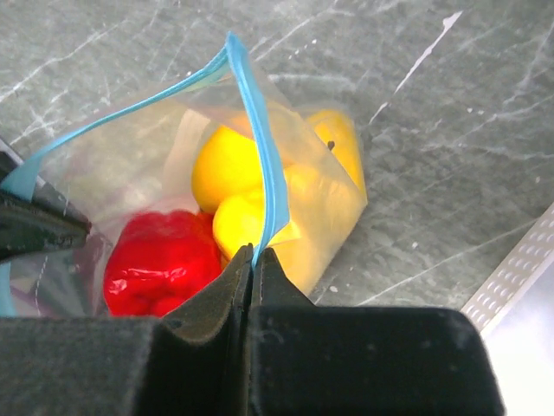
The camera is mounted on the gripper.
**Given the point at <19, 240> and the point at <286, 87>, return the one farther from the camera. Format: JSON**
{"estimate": "point at <286, 87>"}

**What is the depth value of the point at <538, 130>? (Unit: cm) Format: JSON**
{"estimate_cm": 36}

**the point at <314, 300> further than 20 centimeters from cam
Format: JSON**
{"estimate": true}

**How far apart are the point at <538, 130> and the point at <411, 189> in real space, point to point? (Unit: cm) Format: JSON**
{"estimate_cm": 13}

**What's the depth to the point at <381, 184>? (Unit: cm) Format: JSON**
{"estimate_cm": 39}

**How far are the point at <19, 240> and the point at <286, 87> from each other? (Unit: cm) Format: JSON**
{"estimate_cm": 31}

